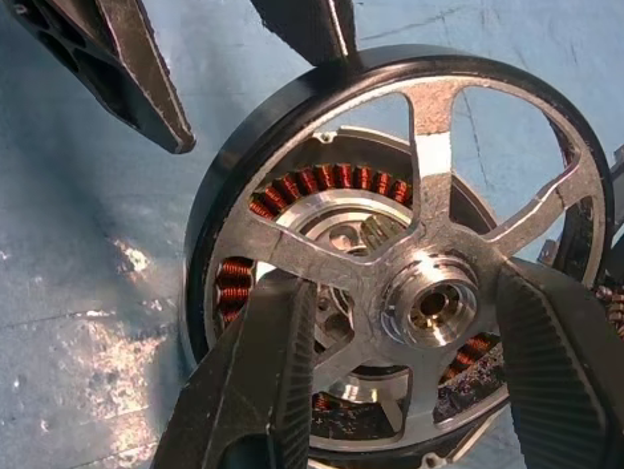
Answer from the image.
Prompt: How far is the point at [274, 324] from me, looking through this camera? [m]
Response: ~0.075 m

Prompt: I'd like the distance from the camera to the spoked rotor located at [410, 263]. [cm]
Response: ~9.3 cm

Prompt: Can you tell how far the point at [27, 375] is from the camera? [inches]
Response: ~5.6 in

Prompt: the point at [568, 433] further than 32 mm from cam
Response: Yes

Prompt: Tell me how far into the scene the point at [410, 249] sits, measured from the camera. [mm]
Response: ~92 mm

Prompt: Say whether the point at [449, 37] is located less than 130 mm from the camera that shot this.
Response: No

